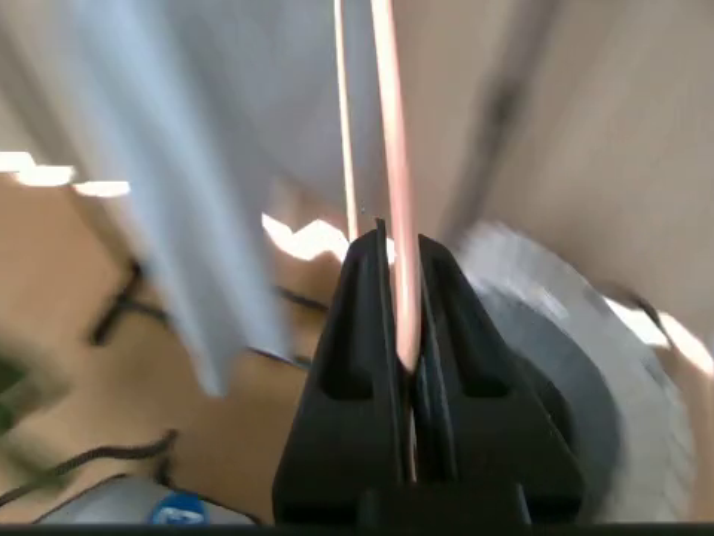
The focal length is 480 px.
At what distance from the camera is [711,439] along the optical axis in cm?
105.1

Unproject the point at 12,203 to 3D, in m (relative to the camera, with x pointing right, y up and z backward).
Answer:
(-0.943, 0.177, -1.337)

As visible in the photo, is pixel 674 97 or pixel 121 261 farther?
pixel 121 261

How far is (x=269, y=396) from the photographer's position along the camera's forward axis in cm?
112.1

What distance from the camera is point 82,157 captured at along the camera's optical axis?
123.6 cm

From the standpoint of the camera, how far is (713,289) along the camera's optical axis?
1058 millimetres

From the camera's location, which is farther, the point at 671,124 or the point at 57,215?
the point at 57,215

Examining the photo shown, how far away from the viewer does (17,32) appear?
0.93m

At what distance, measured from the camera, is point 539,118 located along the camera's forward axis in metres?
0.88

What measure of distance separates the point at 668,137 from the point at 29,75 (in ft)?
4.05

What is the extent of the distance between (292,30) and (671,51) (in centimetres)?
57.8

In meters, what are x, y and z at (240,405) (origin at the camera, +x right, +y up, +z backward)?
(-0.266, -0.316, -1.114)

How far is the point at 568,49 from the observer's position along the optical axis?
75.7cm

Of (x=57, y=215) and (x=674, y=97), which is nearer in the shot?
(x=674, y=97)

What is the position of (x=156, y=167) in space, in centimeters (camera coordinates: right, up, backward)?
(-21.2, 10.6, -51.8)

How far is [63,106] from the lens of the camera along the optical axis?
109.6cm

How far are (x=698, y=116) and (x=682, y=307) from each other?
0.53 m

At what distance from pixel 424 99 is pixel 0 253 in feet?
3.79

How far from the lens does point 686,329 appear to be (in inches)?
47.24

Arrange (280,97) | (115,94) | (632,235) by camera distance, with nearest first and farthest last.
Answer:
1. (115,94)
2. (280,97)
3. (632,235)

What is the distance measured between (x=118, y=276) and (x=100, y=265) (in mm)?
60

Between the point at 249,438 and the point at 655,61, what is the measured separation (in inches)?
41.18

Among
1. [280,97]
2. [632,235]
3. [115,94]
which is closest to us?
[115,94]
